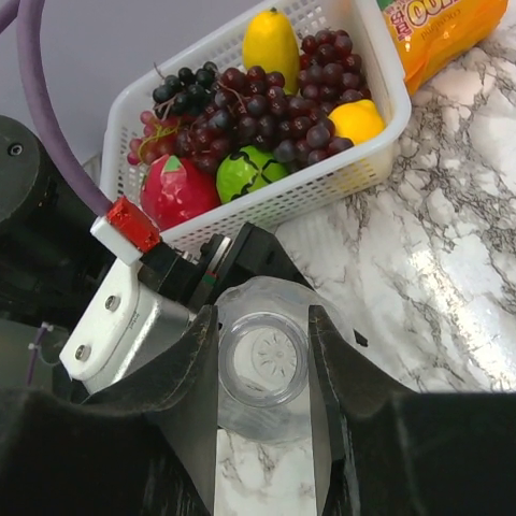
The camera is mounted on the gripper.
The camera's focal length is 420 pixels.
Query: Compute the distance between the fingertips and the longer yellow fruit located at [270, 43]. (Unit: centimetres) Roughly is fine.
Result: 40 cm
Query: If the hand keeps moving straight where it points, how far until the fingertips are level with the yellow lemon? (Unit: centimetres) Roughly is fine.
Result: 27 cm
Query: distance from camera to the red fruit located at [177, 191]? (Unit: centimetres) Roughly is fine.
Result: 45 cm
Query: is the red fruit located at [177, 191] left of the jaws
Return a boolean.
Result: true
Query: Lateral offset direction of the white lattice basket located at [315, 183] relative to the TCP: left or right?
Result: right
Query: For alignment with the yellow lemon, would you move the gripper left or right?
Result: right
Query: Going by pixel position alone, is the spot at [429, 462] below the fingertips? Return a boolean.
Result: true
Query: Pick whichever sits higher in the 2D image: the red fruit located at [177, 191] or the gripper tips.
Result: the red fruit located at [177, 191]
